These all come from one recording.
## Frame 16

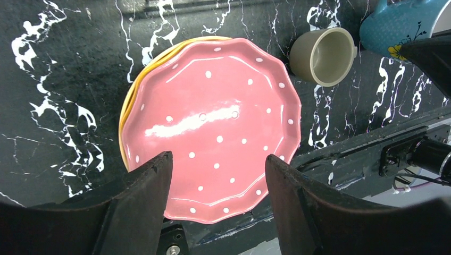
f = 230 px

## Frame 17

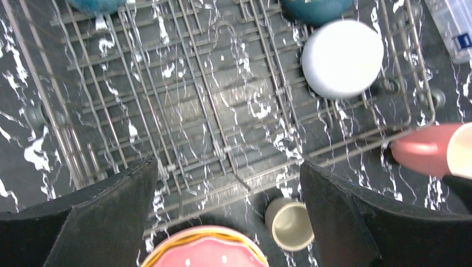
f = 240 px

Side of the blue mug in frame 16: right.
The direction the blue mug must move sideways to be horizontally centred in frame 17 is left.
